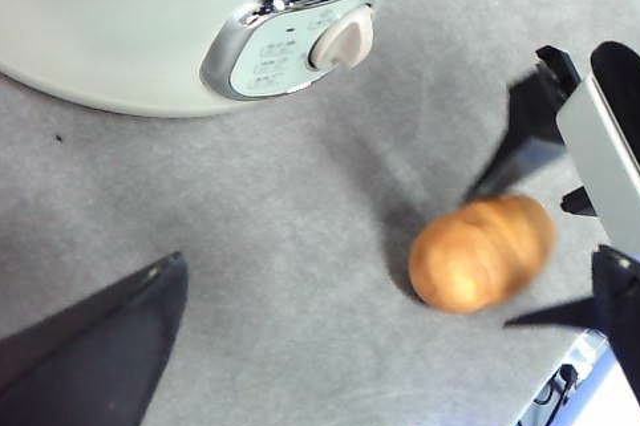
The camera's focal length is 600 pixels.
sideways offset the tan potato at [485, 248] vs gripper
Roughly is fine.
Answer:
5 cm right
if the hand moves 30 cm straight ahead, does it still fall short of the tan potato at [485, 248]
True or false?
Answer:
false
